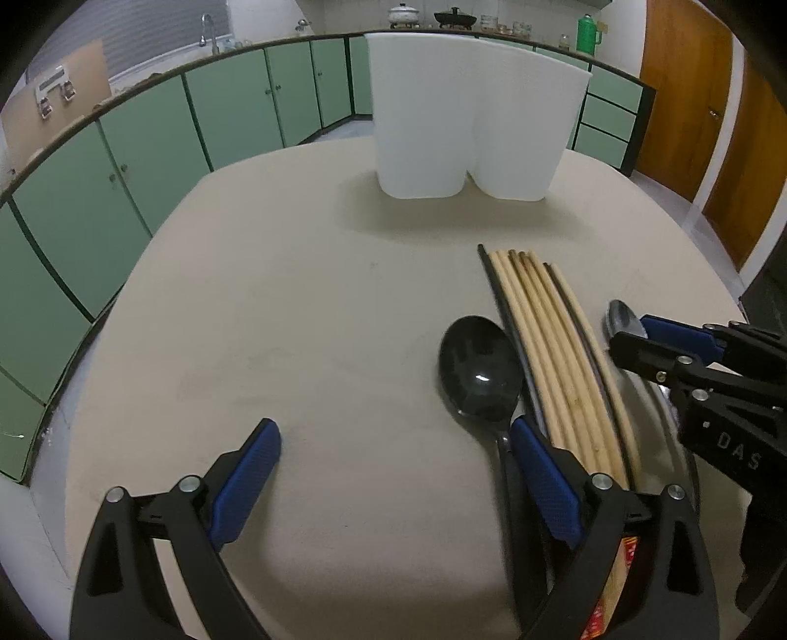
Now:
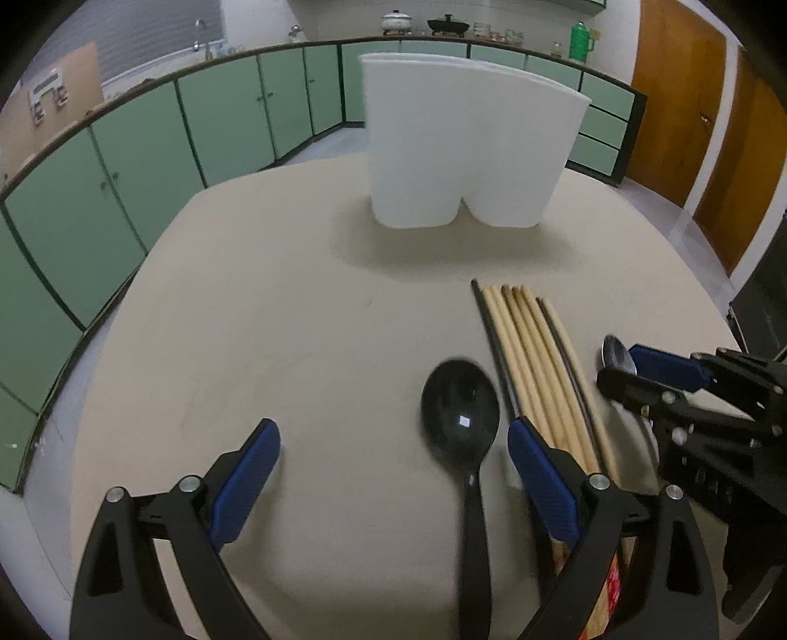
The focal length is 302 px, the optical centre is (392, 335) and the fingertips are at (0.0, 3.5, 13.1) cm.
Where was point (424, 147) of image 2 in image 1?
[427, 118]
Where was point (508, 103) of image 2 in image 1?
[507, 77]
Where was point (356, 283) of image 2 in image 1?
[362, 248]
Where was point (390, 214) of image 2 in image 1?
[396, 185]
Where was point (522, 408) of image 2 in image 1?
[534, 371]
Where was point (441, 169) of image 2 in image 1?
[445, 139]
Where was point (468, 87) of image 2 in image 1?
[468, 62]
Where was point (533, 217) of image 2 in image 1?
[538, 191]
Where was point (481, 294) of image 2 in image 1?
[488, 258]
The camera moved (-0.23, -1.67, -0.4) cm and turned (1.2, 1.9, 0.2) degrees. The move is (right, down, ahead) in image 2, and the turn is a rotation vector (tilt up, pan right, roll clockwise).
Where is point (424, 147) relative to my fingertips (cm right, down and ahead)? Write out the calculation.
Match in image 1: (427, 118)
Lens distortion: too large to triangulate
Depth ~ 15.4 cm
Right of the camera ~ 1.9 cm
Down from the camera ~ -11.1 cm
Offset = (right, down, depth) - fingertips = (1.9, -11.1, 15.4) - (0.0, 3.5, 13.1) = (1.9, -14.6, 2.3) cm
Is that point where the fingertips would close? no
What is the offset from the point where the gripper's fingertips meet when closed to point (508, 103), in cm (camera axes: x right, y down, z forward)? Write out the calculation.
Match in image 1: (507, 77)
Lens distortion: too large to triangulate
Depth ~ 12.7 cm
Right of the camera ~ 6.7 cm
Down from the camera ~ -13.5 cm
Offset = (right, down, depth) - fingertips = (6.7, -13.5, 12.7) - (0.0, 3.5, 13.1) = (6.7, -17.0, -0.4) cm
Is that point where the fingertips would close? no
